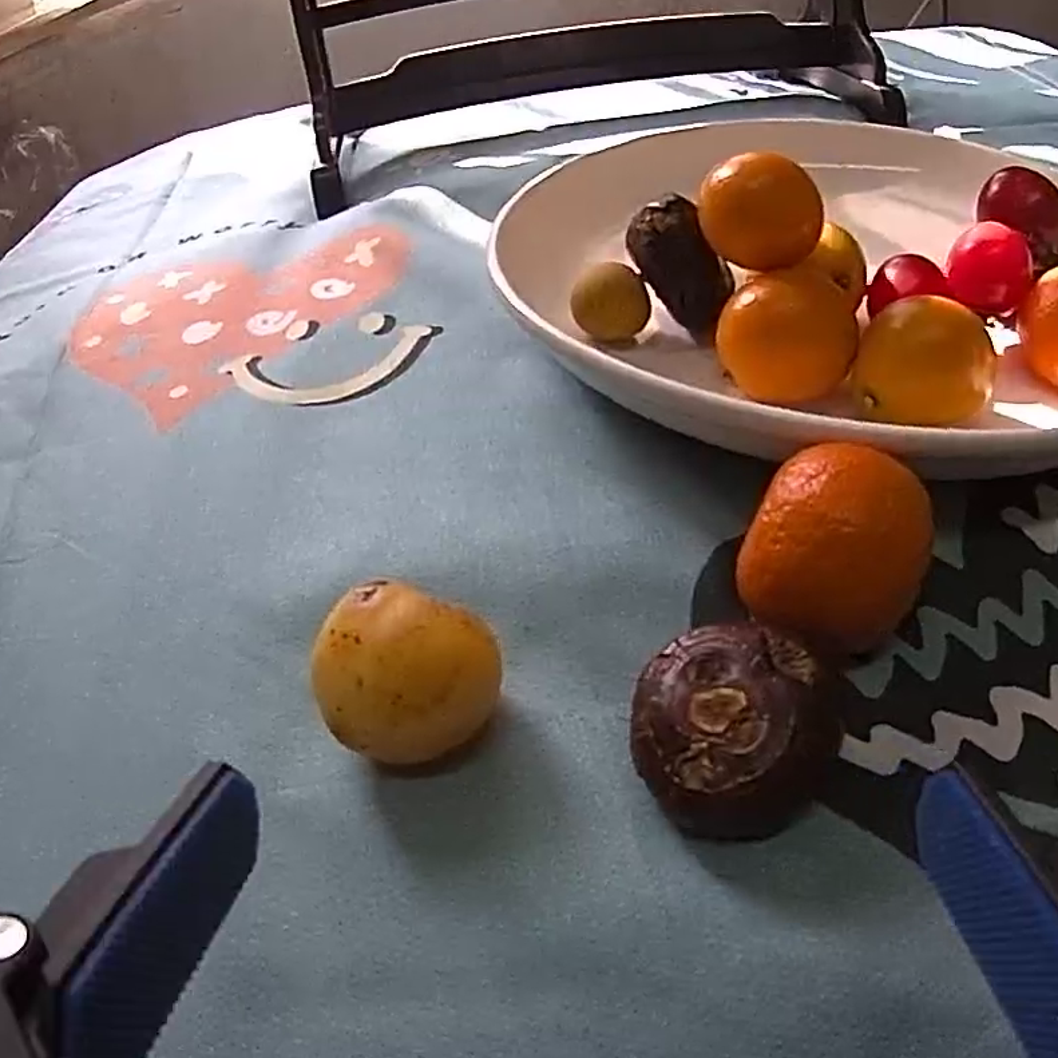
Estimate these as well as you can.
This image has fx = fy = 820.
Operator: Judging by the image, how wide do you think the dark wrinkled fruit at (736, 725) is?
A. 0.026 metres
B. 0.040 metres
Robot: B
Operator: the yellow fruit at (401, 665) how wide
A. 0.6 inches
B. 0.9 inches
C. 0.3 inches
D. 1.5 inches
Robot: D
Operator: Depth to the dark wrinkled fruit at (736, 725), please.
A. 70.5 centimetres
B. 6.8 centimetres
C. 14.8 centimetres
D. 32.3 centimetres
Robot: C
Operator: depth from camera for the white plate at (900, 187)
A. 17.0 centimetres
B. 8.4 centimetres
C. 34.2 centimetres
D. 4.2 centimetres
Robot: C
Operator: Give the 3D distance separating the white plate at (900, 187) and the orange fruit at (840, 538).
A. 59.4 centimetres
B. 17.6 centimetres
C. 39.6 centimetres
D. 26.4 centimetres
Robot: D
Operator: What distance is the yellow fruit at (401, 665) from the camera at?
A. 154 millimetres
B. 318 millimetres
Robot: A
